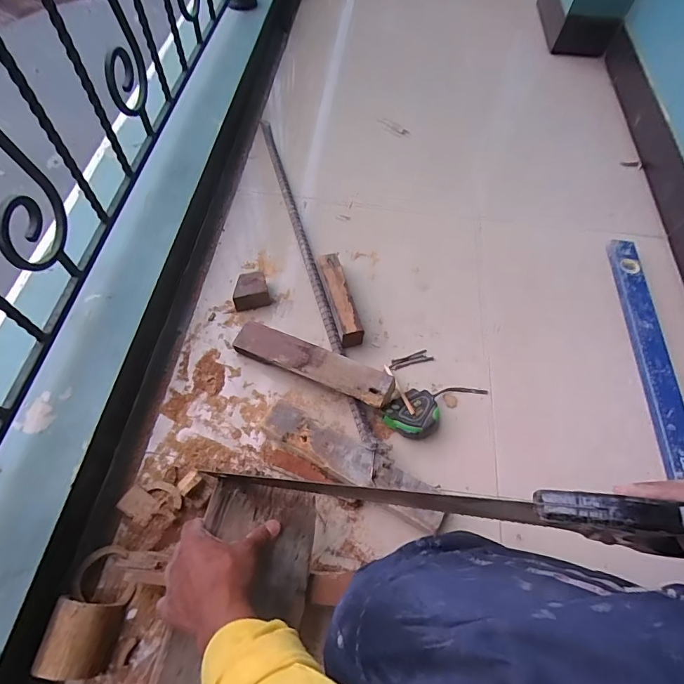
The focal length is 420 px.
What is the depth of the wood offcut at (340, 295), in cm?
77.4
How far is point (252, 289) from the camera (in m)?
0.76
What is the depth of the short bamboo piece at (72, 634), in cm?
51.8
